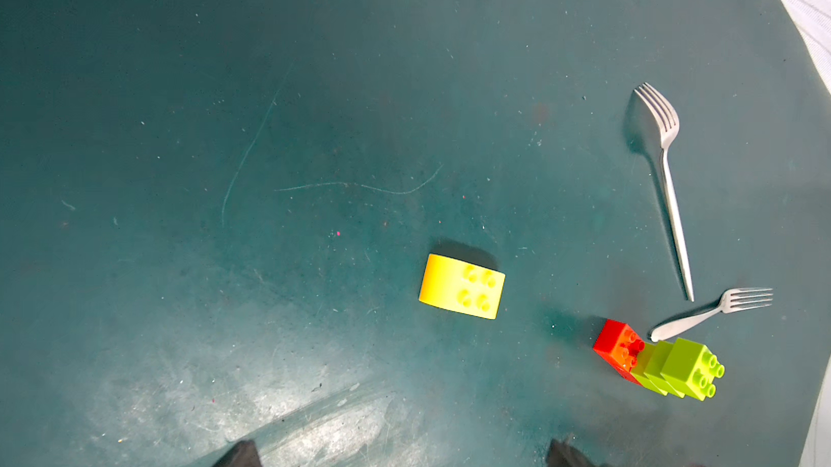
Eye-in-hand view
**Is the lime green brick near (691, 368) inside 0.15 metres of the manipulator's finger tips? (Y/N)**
N.

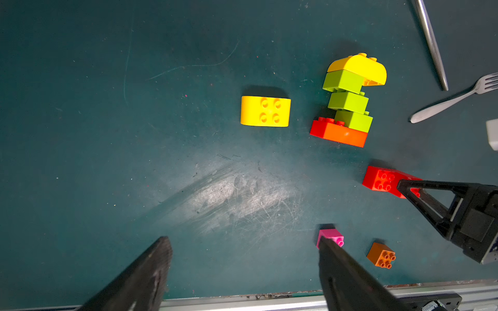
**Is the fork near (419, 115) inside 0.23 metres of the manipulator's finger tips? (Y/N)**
N.

